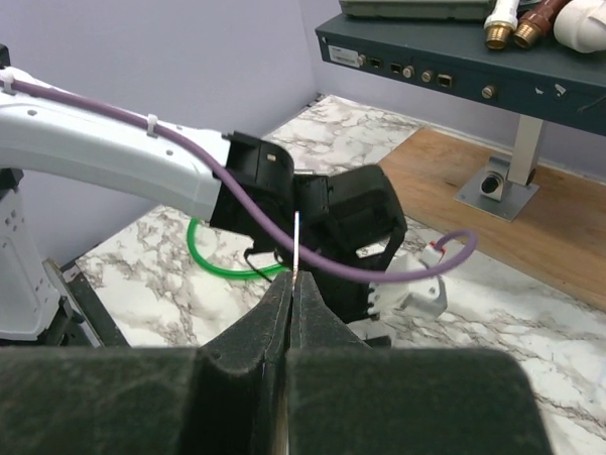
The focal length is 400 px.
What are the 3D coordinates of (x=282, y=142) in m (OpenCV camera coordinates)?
(-0.046, -0.193, 0.905)

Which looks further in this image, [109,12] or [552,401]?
[109,12]

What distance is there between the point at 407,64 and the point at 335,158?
0.407 metres

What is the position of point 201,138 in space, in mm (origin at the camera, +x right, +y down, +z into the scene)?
(-82, -72, 322)

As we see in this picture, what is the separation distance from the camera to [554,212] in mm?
590

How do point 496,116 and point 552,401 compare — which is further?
point 496,116

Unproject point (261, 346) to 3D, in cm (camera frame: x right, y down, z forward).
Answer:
(-0.8, 2.4, 8.1)

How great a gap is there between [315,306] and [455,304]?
1.578ft

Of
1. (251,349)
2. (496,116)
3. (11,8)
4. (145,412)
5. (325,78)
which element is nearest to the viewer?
(145,412)

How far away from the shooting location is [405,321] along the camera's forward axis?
1.739ft

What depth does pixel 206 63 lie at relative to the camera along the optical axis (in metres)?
0.826

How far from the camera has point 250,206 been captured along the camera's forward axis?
0.300 metres

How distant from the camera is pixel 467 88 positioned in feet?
1.250

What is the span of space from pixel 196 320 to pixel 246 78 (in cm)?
56.9

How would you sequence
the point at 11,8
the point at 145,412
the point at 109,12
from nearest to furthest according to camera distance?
the point at 145,412 < the point at 11,8 < the point at 109,12

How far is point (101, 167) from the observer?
0.968 ft

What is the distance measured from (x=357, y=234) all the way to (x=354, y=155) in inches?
19.34

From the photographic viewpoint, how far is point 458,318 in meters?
0.516

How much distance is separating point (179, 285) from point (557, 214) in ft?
1.985

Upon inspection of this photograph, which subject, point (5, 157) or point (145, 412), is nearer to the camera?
point (145, 412)

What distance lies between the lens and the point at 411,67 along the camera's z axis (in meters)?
0.414

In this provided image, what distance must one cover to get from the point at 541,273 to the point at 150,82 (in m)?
0.746

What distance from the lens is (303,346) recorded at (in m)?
0.079
